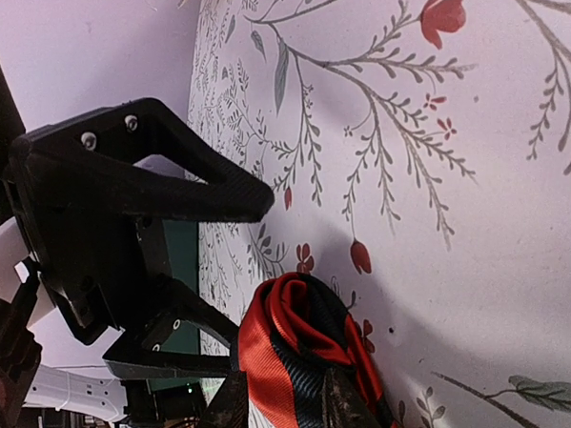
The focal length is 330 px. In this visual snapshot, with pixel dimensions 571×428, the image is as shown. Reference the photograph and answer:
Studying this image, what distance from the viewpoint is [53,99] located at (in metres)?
0.414

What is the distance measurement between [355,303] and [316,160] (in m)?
0.055

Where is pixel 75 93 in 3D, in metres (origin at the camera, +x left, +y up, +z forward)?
(0.339, 0.195, 0.427)

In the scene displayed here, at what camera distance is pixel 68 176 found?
0.269ft

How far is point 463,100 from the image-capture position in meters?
0.063

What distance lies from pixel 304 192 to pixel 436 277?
0.072 meters

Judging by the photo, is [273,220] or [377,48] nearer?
[377,48]

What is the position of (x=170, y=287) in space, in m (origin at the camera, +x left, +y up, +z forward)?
(0.065, -0.042, 0.173)

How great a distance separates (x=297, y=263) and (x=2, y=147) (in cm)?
16.3

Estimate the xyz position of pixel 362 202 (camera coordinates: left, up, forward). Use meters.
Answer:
(-0.024, 0.004, 0.099)

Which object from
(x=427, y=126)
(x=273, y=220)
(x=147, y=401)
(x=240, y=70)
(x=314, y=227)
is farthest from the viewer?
(x=147, y=401)

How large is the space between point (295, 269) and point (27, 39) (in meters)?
0.556

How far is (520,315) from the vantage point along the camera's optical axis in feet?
0.168

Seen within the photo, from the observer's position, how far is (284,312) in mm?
102

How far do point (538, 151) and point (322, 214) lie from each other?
3.23 inches

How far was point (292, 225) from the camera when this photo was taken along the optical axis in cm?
14.6

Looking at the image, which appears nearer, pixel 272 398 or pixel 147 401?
pixel 272 398

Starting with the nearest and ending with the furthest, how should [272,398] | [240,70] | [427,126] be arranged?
[427,126], [272,398], [240,70]

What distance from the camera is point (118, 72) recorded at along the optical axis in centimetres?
44.3

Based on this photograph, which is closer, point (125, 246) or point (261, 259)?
point (125, 246)

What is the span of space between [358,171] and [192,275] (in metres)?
0.332

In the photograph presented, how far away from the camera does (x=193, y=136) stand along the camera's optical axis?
113mm

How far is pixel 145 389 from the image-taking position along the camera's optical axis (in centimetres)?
44.3
